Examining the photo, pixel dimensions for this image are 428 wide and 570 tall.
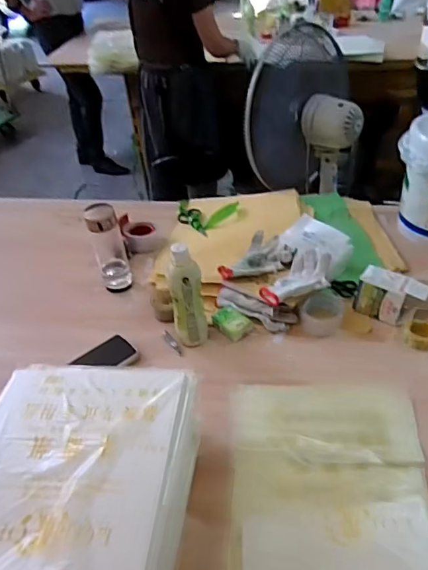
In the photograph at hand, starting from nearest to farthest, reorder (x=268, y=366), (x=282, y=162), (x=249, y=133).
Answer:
(x=268, y=366) < (x=249, y=133) < (x=282, y=162)

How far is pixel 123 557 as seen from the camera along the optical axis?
46.2 centimetres

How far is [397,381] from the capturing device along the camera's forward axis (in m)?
0.836

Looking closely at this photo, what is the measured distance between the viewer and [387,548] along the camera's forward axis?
51.2cm

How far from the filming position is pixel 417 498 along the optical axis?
56.2cm

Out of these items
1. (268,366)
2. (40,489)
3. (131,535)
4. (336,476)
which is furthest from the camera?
(268,366)

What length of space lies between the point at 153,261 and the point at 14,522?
2.302ft

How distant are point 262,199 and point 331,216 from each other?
0.615 ft

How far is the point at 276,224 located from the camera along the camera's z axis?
1143 millimetres

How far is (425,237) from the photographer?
43.42 inches

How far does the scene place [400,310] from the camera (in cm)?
89.6

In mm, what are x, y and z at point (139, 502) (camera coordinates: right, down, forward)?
(-88, 260, 511)

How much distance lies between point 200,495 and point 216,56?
1.966 m

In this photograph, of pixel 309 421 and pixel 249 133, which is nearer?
pixel 309 421

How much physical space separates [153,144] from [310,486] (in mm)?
1994

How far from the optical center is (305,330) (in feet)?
2.992

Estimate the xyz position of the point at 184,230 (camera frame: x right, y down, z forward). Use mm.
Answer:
(-71, -132, 1192)

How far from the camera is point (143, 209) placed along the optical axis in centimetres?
130.2

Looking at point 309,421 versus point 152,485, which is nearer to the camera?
point 152,485

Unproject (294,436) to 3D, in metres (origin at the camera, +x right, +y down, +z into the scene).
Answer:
(0.122, 0.232, 0.648)

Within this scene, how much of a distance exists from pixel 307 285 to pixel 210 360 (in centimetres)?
24.5

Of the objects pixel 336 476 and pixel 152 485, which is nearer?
pixel 152 485

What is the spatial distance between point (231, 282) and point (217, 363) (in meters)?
0.190
